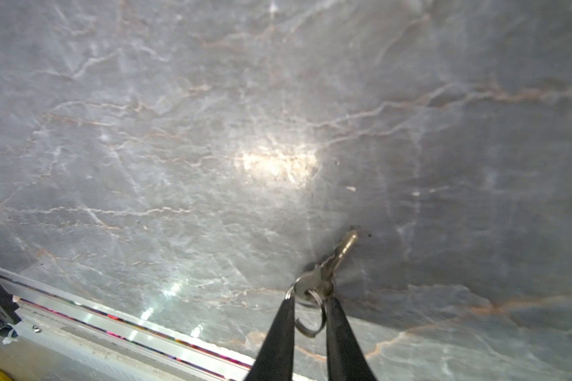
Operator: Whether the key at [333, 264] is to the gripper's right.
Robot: Yes
